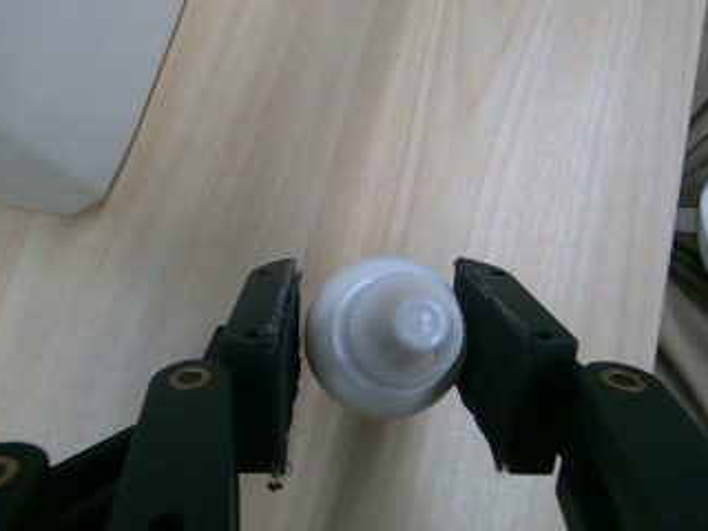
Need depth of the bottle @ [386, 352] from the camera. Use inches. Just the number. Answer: 3.2
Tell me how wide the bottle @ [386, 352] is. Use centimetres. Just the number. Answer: 2.9
